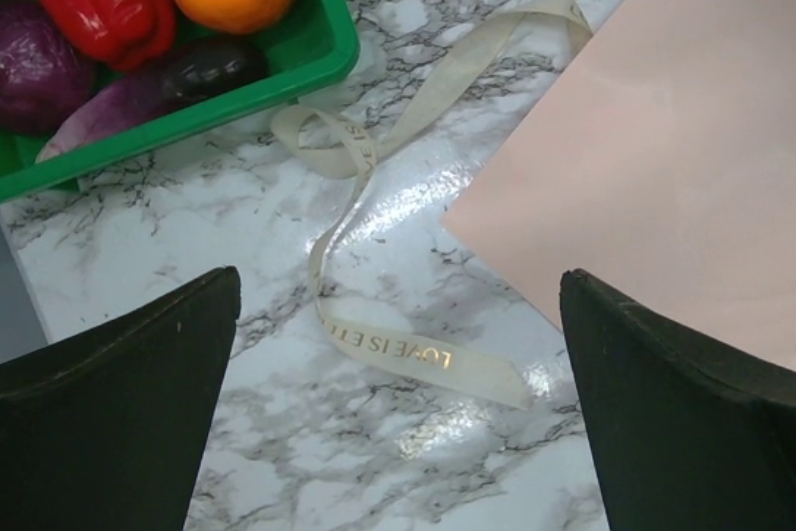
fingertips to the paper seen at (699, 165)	26.0 centimetres
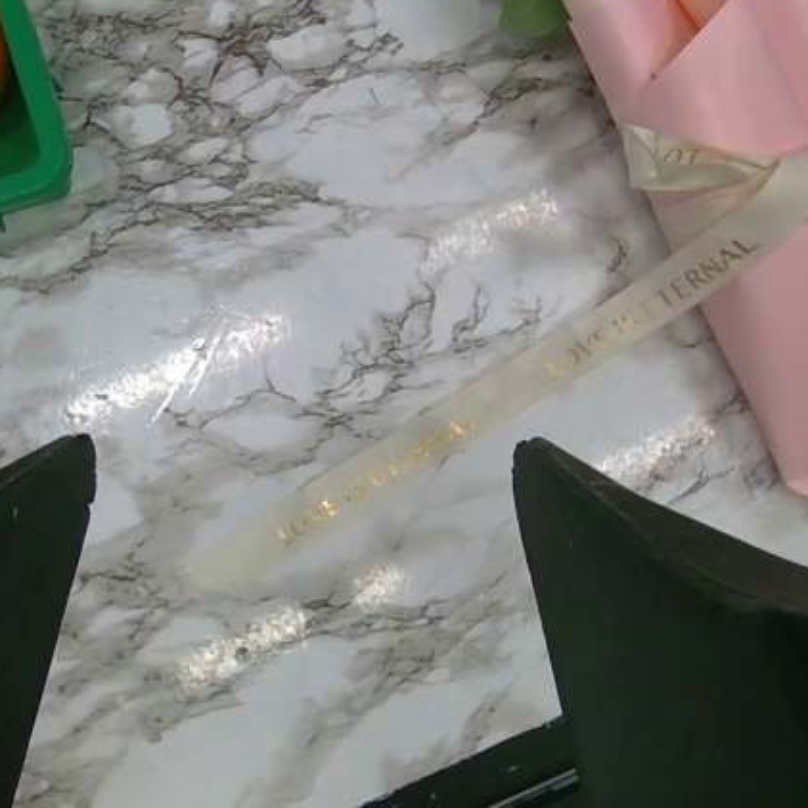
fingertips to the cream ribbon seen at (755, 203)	25.9 centimetres
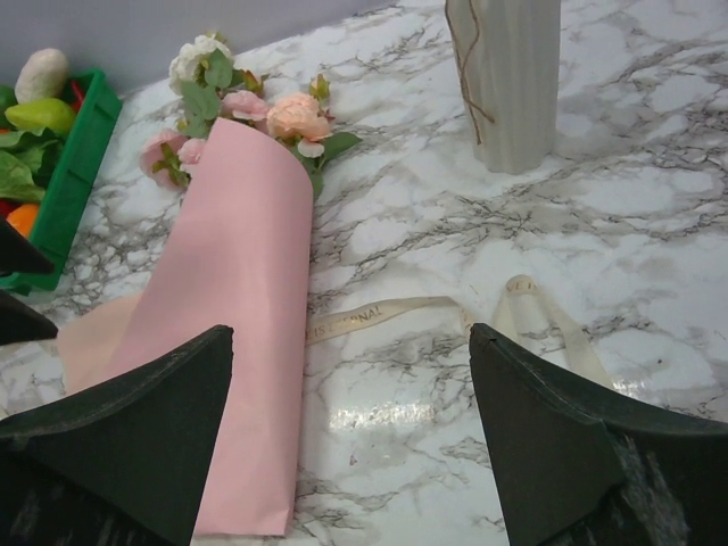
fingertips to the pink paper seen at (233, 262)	30.8 centimetres
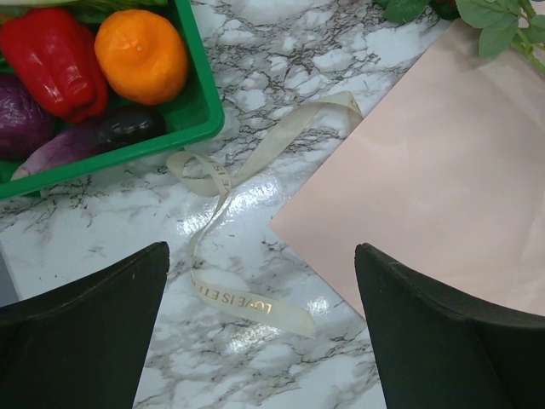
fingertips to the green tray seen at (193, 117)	22.8 centimetres
